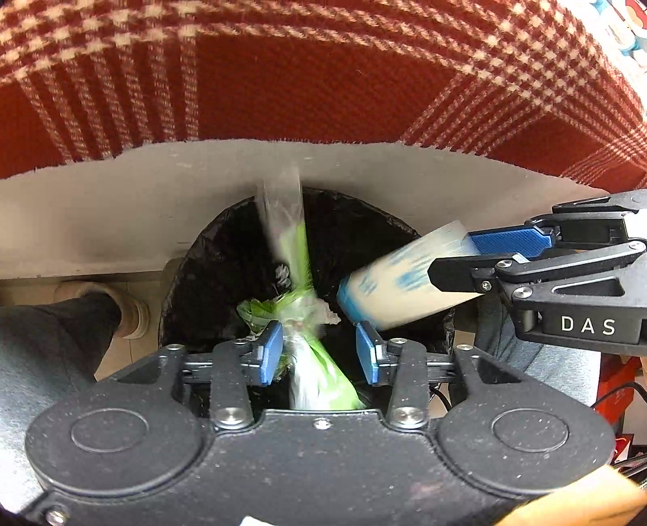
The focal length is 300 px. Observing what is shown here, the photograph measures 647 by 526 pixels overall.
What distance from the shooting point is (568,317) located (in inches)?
2.98

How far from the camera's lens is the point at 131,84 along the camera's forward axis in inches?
3.81

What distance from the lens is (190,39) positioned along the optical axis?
0.09 m

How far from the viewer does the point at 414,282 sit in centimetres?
17.8

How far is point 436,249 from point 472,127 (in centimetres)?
8.8

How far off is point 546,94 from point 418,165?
6.76 inches

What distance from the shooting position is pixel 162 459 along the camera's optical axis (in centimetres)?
3.9

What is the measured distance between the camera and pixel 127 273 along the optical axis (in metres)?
0.54

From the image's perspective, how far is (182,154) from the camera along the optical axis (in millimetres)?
233

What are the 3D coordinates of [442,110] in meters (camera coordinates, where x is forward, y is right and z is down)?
(0.153, 0.071, -0.085)

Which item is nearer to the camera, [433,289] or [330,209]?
[433,289]

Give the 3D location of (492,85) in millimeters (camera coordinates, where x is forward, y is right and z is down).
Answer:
(130, 96, -95)

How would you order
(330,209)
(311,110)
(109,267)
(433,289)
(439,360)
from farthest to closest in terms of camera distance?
(109,267), (330,209), (433,289), (311,110), (439,360)

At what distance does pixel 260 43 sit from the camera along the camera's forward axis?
9.7 cm

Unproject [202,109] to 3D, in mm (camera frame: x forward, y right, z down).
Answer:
(128, -58, -71)

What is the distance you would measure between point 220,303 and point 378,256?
0.20 metres

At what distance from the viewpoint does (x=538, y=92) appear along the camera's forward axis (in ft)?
0.42

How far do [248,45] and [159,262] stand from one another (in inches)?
19.75

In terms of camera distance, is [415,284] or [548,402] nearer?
[548,402]

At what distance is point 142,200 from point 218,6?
0.905ft

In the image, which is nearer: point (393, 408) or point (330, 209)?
point (393, 408)

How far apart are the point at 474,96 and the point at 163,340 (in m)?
0.29

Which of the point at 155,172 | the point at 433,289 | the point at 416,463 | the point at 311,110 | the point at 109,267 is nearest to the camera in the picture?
the point at 416,463
